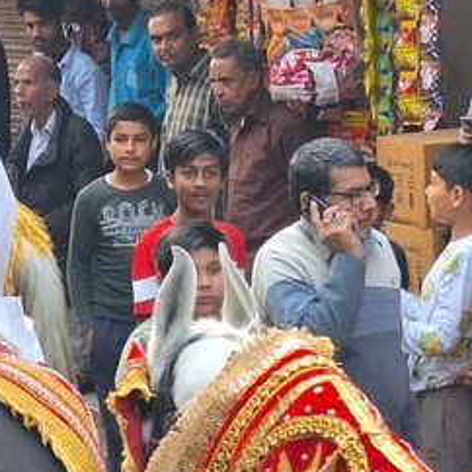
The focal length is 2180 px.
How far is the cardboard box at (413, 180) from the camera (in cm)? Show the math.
Endpoints: (422, 131), (422, 228)
True size ≈ 35.3 cm
Apparent size = 228 − 131 = 97 px
Distance = focal length × true size ÷ apparent size = 2180 × 35.3 ÷ 97 = 793.3 cm
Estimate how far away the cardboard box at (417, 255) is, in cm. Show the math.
Endpoints: (415, 225), (415, 291)
True size ≈ 24.1 cm
Apparent size = 291 − 225 = 66 px
Distance = focal length × true size ÷ apparent size = 2180 × 24.1 ÷ 66 = 796.0 cm
